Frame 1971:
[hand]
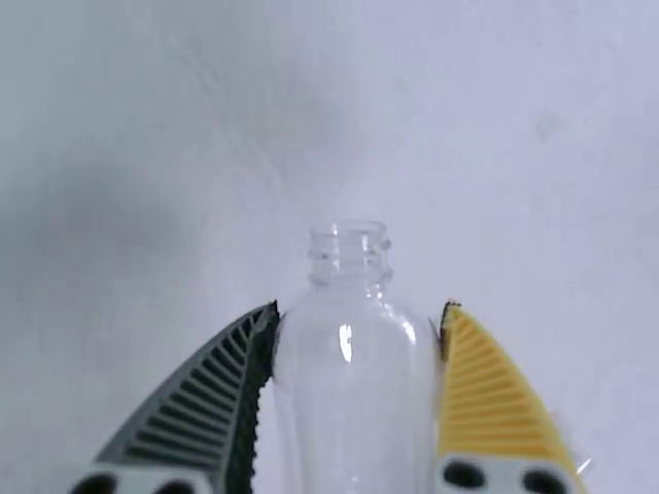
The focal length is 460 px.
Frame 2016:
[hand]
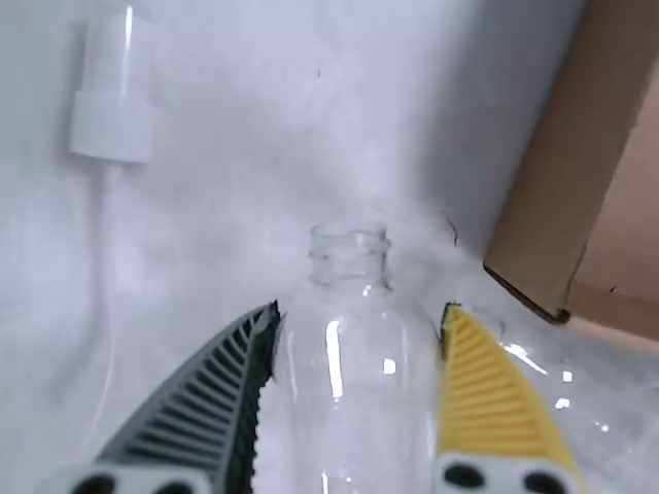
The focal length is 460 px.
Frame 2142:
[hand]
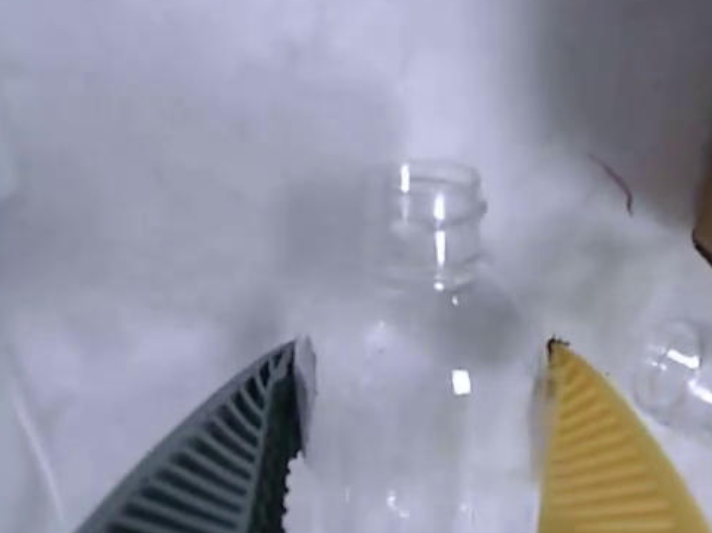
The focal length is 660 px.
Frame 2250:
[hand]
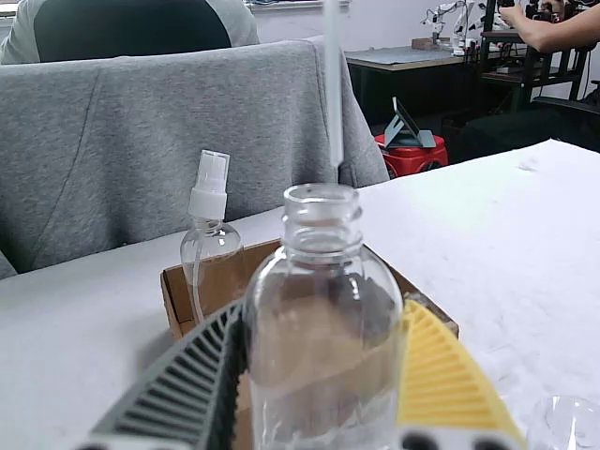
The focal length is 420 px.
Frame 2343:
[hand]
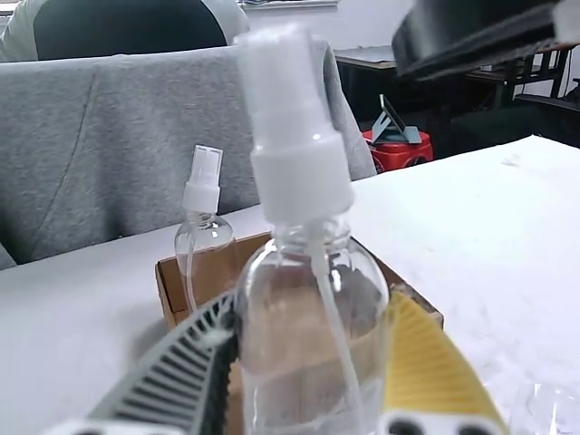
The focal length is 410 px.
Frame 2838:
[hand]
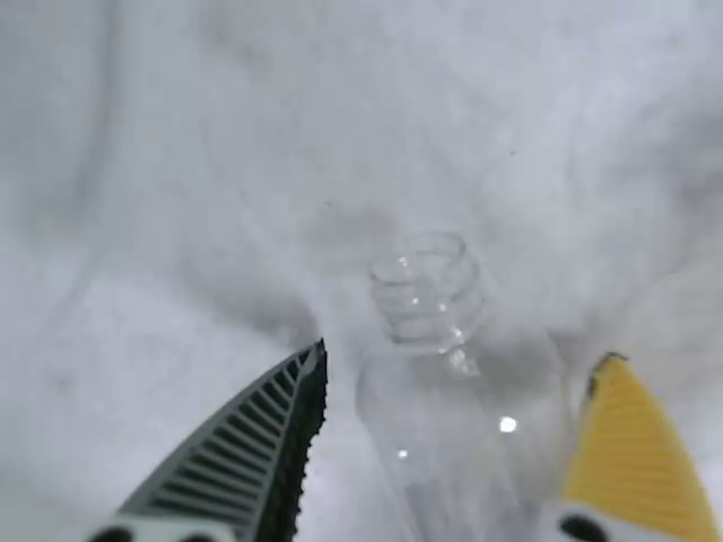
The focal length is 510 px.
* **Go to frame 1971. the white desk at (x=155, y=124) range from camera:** 215 mm
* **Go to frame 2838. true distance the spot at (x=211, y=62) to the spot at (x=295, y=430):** 73 mm
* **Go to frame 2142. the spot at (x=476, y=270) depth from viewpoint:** 126 mm
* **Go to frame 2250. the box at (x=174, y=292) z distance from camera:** 352 mm
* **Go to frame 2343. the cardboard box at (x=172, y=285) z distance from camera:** 341 mm
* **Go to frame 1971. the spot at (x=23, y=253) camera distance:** 200 mm
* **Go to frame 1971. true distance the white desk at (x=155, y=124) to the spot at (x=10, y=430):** 144 mm
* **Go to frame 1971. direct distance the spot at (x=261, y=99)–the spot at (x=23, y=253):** 125 mm
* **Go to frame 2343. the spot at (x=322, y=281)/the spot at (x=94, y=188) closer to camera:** The spot at (x=322, y=281)
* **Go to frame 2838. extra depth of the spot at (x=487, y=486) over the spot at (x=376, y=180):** 25 mm
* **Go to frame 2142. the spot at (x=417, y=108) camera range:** 116 mm
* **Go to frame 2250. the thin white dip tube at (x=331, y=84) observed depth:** 552 mm
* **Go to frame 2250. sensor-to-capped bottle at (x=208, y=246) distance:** 288 mm
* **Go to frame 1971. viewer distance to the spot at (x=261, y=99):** 223 mm
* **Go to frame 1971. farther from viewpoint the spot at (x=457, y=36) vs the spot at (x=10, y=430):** The spot at (x=457, y=36)
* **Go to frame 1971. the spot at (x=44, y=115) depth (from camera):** 208 mm
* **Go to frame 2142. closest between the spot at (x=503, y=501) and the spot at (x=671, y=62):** The spot at (x=671, y=62)
